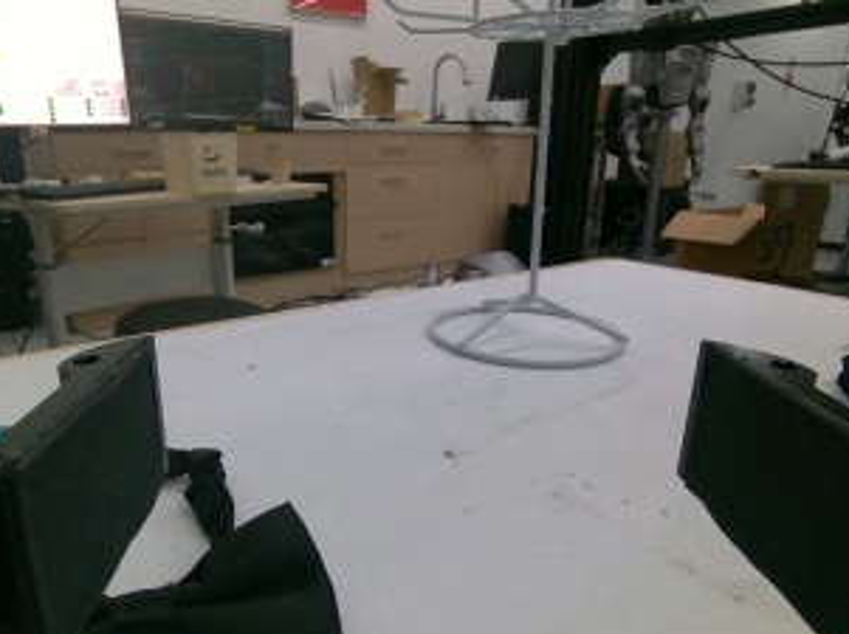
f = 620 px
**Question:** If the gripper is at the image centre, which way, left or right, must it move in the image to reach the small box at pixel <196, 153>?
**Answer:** left

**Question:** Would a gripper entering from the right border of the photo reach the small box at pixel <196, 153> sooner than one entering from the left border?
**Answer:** no

